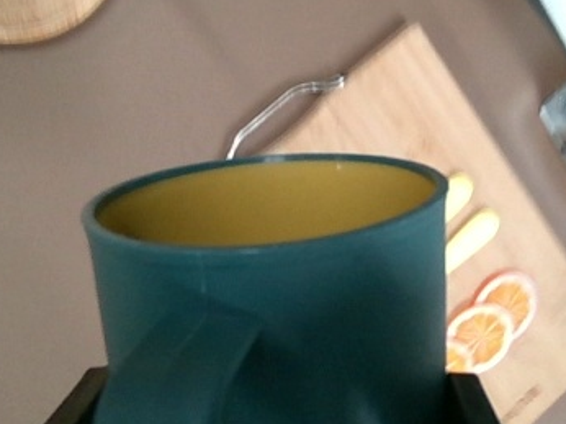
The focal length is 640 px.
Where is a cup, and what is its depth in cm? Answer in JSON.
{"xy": [270, 349], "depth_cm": 10.9}
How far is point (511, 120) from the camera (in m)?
0.483
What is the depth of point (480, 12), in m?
0.462
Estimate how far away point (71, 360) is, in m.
0.417
